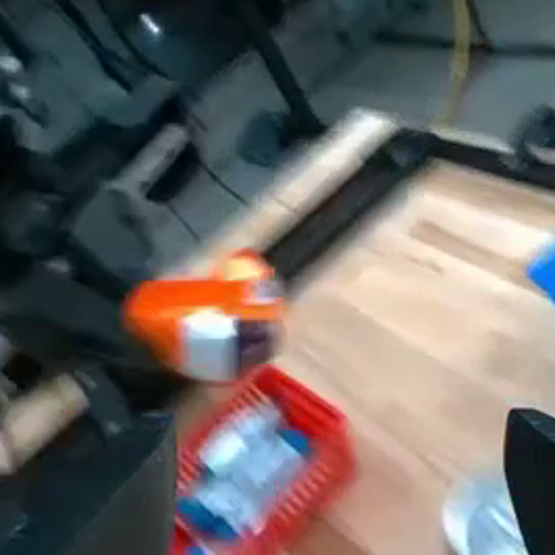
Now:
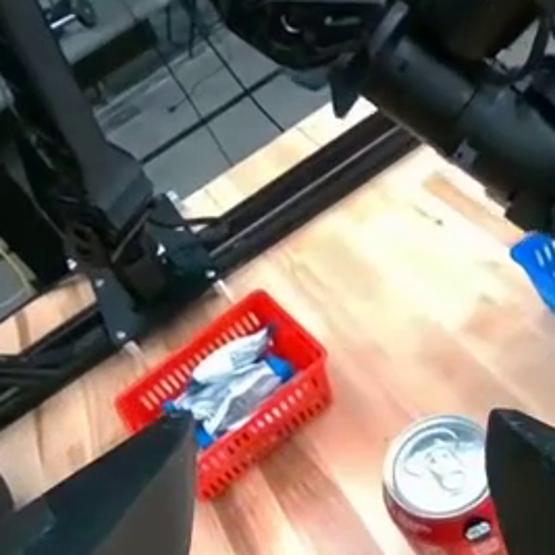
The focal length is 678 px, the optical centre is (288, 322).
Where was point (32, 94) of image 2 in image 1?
moved
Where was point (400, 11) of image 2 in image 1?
moved
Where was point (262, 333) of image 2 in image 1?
[272, 407]
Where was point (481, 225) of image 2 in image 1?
[479, 265]
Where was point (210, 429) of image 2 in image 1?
[235, 523]
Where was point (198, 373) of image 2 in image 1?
[211, 462]
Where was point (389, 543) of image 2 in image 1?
out of view
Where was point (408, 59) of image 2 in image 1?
moved
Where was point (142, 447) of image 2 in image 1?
on the gripper
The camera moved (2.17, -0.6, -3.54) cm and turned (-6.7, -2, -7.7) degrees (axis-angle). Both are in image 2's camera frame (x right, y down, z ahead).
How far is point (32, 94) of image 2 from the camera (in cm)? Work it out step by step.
In image 1: it moved, so can't triangulate
Estimated depth ~ 48.6 cm
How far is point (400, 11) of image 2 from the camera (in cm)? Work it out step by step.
In image 1: it moved, so can't triangulate
Estimated depth ~ 31.9 cm
